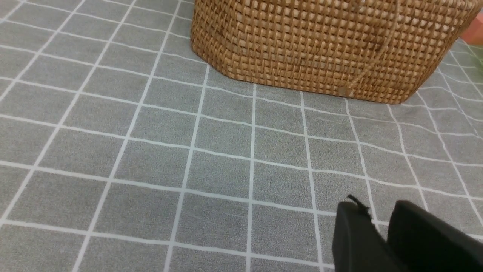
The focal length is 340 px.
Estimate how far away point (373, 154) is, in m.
0.305
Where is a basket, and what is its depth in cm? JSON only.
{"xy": [359, 49], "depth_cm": 31.3}
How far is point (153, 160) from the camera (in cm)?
24.8
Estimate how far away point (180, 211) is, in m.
0.225
